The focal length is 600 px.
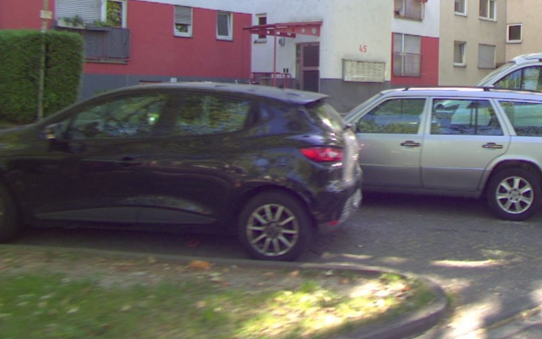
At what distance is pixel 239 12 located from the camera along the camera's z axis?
895 inches

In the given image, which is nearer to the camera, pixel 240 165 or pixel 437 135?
pixel 240 165

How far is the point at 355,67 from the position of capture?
20.7m

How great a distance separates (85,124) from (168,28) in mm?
16014

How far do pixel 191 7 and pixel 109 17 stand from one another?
158 inches

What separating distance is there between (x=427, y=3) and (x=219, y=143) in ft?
89.1

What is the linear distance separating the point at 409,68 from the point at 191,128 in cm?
2552

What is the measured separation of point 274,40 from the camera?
22218mm

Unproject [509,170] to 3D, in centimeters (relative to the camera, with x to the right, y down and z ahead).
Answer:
(272, 3, 662)

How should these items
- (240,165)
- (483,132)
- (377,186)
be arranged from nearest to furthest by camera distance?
1. (240,165)
2. (377,186)
3. (483,132)

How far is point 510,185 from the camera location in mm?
6577

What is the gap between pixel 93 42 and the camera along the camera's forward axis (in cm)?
1957

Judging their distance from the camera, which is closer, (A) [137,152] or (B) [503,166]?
(A) [137,152]

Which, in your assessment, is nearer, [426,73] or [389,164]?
[389,164]

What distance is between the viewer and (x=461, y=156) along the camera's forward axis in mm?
6775

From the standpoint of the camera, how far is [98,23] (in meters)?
19.4

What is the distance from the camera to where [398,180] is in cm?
703

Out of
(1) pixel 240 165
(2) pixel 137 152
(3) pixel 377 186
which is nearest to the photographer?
(1) pixel 240 165

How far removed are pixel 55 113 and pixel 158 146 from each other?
1.07 m

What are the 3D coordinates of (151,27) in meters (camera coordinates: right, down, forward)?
(-3.95, -4.63, 20.76)

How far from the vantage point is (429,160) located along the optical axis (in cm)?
689

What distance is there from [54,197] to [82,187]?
0.24m

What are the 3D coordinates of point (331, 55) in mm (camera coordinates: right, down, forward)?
(2052, -3697, 20189)
